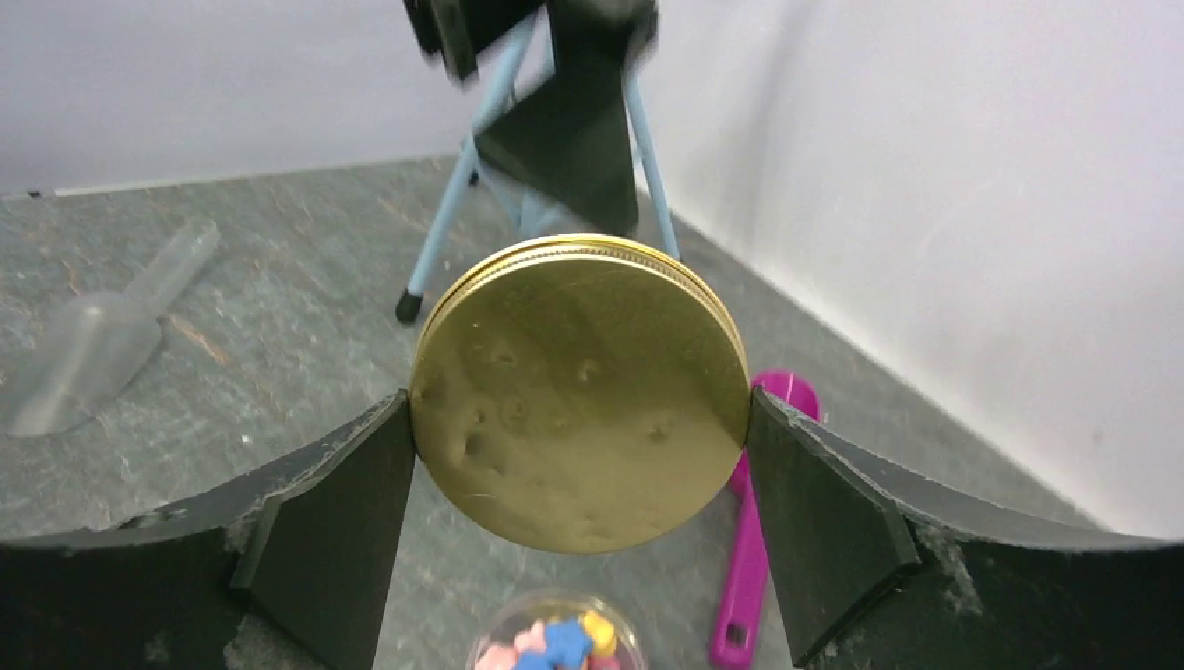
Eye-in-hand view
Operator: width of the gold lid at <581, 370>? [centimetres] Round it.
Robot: 8 cm
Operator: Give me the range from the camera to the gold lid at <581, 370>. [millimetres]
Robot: 140 mm
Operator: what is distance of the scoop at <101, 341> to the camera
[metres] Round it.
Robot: 0.41 m
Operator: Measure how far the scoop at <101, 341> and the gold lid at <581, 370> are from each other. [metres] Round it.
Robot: 0.42 m
